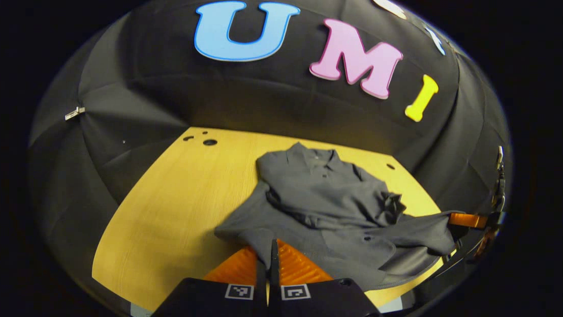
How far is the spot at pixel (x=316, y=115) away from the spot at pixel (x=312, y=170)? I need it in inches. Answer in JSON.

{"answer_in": 11.1}

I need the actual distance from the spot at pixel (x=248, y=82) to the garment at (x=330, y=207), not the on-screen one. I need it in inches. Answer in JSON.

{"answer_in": 19.9}

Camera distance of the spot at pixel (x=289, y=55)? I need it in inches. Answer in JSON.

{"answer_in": 17.3}

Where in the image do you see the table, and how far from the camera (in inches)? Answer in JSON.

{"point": [172, 207], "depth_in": 10.9}

